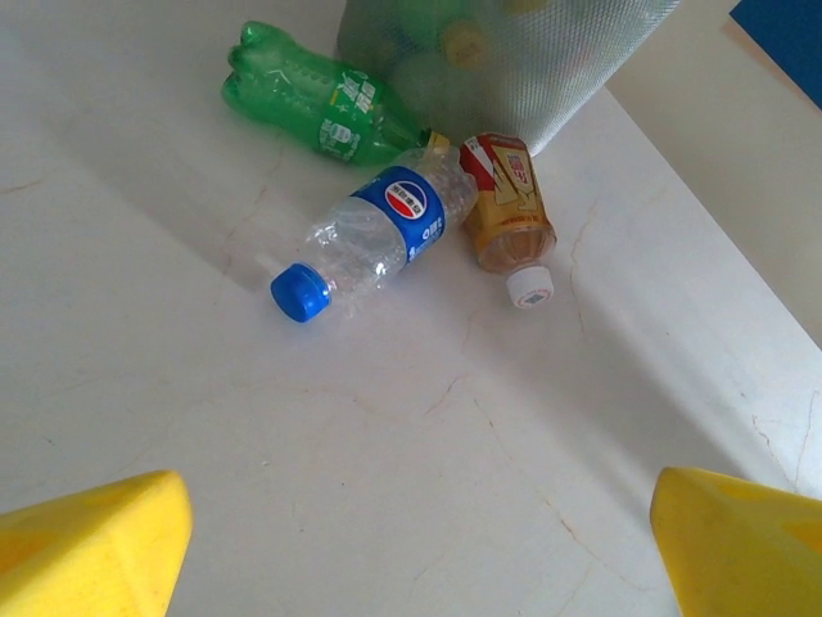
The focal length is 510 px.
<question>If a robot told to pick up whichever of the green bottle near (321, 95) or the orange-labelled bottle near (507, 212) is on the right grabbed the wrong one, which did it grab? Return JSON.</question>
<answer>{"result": "the green bottle"}</answer>
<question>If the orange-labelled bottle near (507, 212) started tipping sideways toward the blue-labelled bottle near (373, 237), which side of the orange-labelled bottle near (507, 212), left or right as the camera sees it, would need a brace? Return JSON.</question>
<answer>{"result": "left"}</answer>
